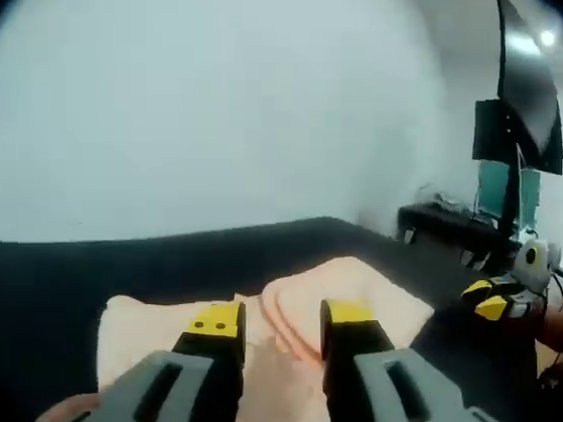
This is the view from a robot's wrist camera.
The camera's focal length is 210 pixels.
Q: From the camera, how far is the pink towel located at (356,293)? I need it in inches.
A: 10.5
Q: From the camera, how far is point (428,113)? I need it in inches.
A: 45.4
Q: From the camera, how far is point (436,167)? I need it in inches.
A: 57.5
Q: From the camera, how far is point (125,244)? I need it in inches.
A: 13.2
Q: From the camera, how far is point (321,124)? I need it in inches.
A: 24.1
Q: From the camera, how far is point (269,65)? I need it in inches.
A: 17.6
